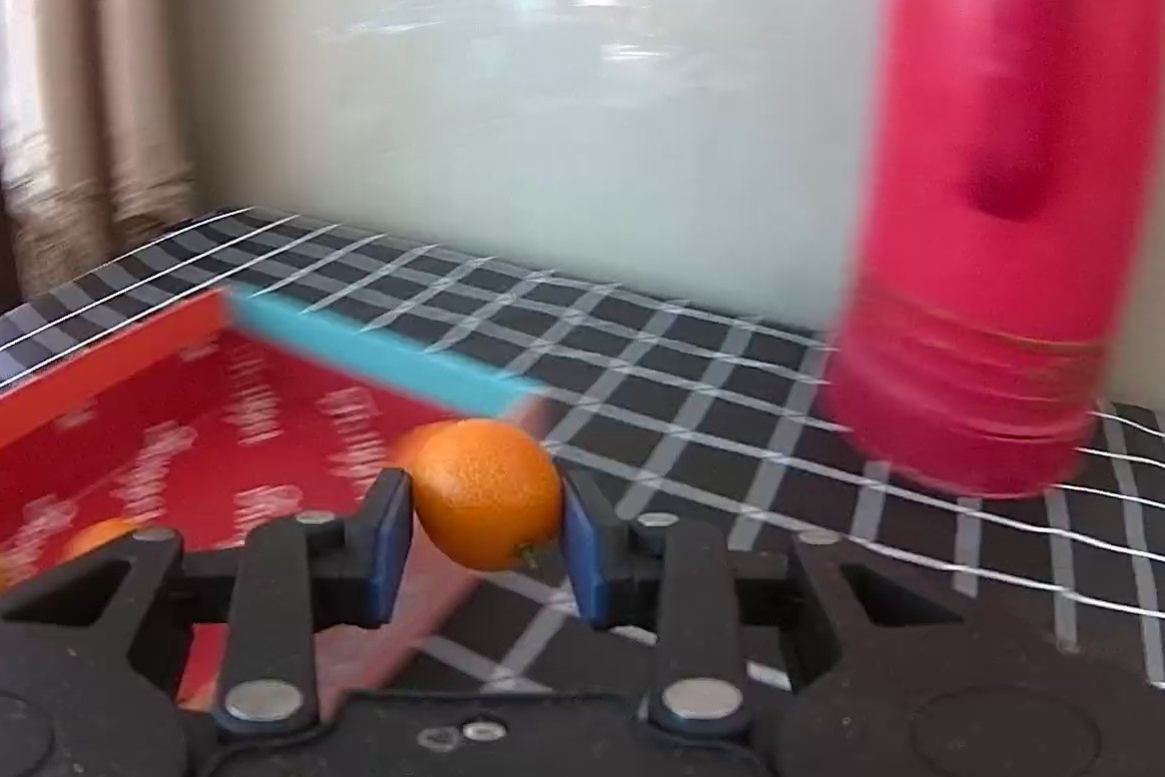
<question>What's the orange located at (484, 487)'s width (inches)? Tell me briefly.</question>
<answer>The orange located at (484, 487) is roughly 1.0 in across.</answer>
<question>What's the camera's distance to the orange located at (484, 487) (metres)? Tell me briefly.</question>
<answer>The camera is separated from the orange located at (484, 487) by 0.118 m.</answer>
